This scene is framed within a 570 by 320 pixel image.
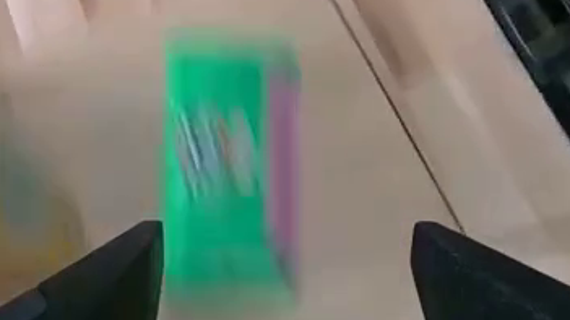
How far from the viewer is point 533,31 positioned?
0.363 metres

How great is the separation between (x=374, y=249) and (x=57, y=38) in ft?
0.771

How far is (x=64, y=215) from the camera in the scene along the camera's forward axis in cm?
25.3

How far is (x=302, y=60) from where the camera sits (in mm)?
302

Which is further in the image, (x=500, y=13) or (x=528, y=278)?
(x=500, y=13)

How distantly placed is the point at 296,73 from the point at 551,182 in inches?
7.38

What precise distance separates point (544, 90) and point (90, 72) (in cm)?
30.0

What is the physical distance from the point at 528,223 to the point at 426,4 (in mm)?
166

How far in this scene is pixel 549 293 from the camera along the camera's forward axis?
7.6 centimetres

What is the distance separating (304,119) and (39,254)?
152 mm

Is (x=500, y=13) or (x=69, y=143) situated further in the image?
(x=500, y=13)

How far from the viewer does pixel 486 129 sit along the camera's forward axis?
360mm

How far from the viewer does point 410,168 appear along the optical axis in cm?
29.3

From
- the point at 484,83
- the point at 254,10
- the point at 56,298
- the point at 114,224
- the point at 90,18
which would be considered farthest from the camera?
the point at 484,83

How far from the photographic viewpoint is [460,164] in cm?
34.8

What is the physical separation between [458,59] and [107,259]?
1.109 feet

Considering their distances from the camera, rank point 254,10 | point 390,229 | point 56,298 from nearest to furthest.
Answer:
point 56,298 → point 390,229 → point 254,10

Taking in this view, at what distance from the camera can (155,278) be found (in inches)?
3.74

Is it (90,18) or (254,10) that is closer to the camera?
(254,10)

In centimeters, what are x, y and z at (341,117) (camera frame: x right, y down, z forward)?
(3.1, -2.3, 29.6)

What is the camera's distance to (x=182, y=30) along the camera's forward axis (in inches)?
11.62

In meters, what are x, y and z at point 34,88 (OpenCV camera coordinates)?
(-0.133, -0.038, 0.270)

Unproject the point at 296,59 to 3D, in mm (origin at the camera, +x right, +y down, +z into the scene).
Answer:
(6, -58, 302)
